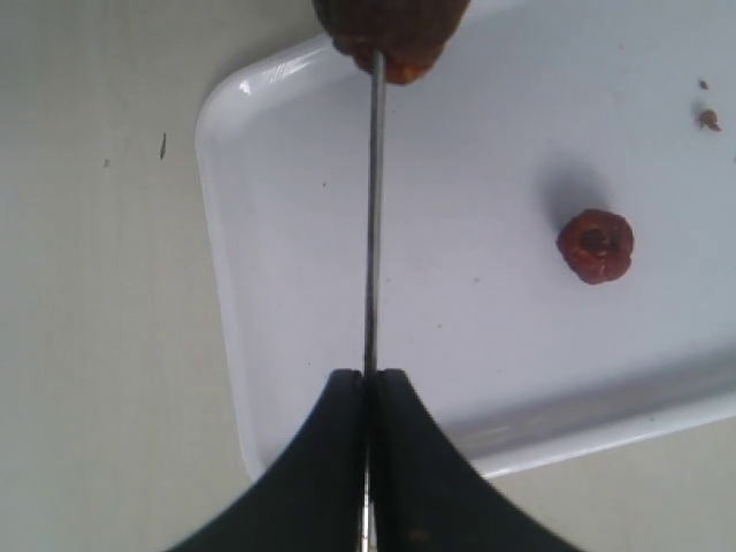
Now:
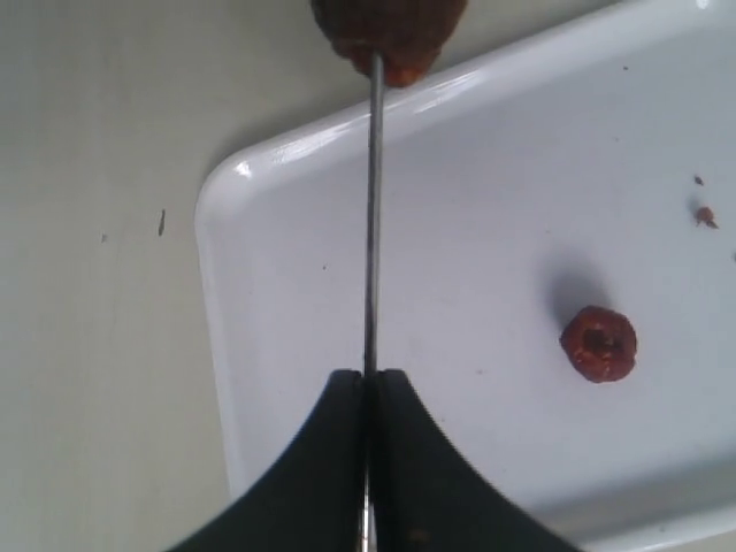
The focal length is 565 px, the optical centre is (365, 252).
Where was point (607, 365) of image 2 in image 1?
[603, 263]
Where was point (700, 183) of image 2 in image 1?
[705, 87]
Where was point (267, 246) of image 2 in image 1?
[268, 165]
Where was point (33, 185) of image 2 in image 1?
[36, 113]
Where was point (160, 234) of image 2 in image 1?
[161, 157]
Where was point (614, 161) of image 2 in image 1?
[617, 68]
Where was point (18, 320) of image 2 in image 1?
[27, 243]
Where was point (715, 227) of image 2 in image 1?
[719, 130]
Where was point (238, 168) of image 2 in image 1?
[238, 88]
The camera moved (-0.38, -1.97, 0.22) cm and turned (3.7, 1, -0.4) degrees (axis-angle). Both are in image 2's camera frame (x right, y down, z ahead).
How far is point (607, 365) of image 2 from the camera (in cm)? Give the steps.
Match in image 1: (603, 263)
Lens distortion: small
Without the rotation = (603, 263) rotated by (-3.7, -1, 0.4) degrees = (592, 301)
Shift in y = 301 - 365 = -64 px
Pixels from centre = 301 - 252 = 49 px
Depth = (focal length * move down - pixels from centre * move ahead) / shift = (565 * (-1.97) - 49 * 0.22) / (-64) = (-1113.05 - 10.78) / (-64) = -1123.83 / (-64) = 17.6 cm
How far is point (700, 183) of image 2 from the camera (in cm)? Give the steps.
Match in image 1: (705, 87)
Lens distortion: small
Without the rotation = (705, 87) rotated by (-3.7, -1, 0.4) degrees = (687, 130)
Shift in y = 130 - 183 = -53 px
Pixels from centre = 130 - 252 = -122 px
Depth = (focal length * move down - pixels from centre * move ahead) / shift = (565 * (-1.97) - (-122) * 0.22) / (-53) = (-1113.05 - (-26.84)) / (-53) = -1086.21 / (-53) = 20.5 cm
